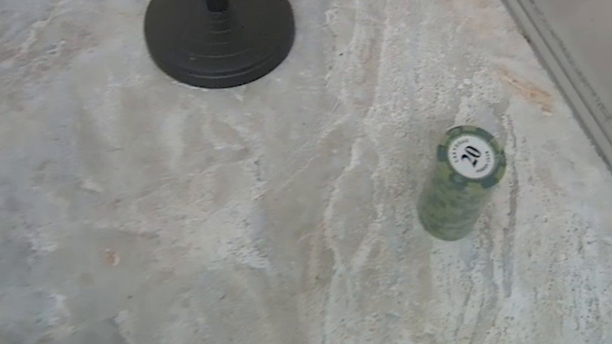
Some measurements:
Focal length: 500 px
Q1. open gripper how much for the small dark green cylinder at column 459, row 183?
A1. roughly 3.4 centimetres

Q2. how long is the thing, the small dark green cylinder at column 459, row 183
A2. roughly 7.3 centimetres

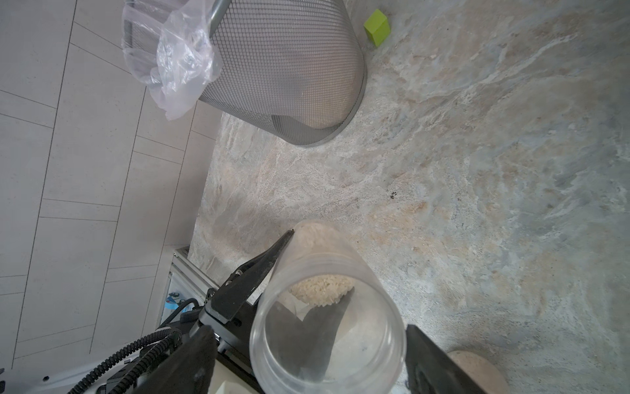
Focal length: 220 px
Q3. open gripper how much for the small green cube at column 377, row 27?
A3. roughly 4.4 centimetres

